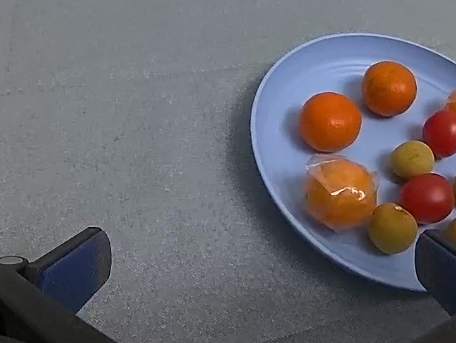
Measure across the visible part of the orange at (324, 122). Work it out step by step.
Real size ≈ 4.0 cm
Edges: (299, 122), (361, 122)
Size in the image = 361 - 299 = 62 px
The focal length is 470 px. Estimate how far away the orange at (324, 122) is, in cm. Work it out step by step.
Depth = focal length × real size / size in the image = 470 × 4.0 / 62 = 30.3 cm
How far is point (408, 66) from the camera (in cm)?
35.7
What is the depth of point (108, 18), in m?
0.357
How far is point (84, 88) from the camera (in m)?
0.309
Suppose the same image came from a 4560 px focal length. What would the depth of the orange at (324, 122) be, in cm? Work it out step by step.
Depth = focal length × real size / size in the image = 4560 × 4.0 / 62 = 294.2 cm
